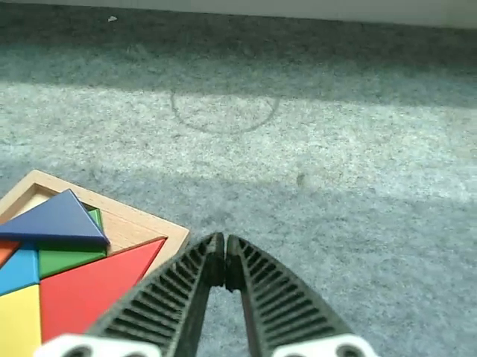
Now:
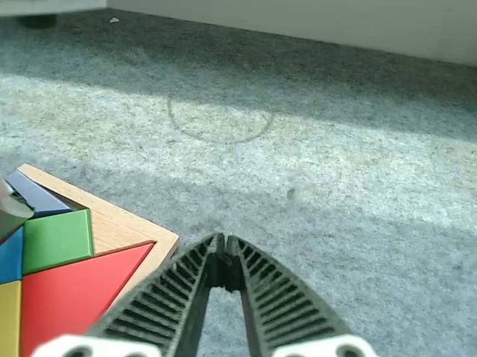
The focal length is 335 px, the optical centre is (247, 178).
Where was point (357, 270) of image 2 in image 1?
[373, 252]
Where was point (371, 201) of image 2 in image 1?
[384, 180]
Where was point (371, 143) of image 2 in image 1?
[381, 120]
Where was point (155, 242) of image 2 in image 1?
[166, 237]
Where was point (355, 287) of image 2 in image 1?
[372, 270]
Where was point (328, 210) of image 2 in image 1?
[339, 193]
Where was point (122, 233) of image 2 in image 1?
[133, 232]
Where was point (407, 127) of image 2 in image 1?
[418, 101]
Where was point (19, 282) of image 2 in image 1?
[36, 285]
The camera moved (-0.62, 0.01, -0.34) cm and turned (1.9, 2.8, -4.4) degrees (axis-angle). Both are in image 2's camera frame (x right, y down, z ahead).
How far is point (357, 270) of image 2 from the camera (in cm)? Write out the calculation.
Match in image 1: (373, 252)
Lens distortion: small
Without the rotation = (373, 252) rotated by (-1.9, -2.8, 4.4) degrees = (349, 271)
Disparity in x = 349 - 357 = -8 px, too small to triangulate
Depth ~ 20.9 cm
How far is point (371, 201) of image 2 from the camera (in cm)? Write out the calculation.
Match in image 1: (384, 180)
Lens distortion: small
Without the rotation = (384, 180) rotated by (-1.9, -2.8, 4.4) degrees = (364, 201)
Disparity in x = 364 - 371 = -7 px, too small to triangulate
Depth ~ 24.9 cm
